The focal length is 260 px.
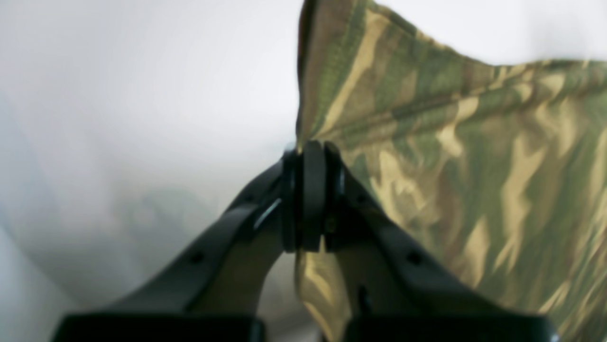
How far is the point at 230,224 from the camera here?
0.240ft

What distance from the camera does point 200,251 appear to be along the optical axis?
2.52 inches

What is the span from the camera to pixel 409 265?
6.1 centimetres

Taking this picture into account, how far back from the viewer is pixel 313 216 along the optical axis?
0.306 feet

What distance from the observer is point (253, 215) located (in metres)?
0.078
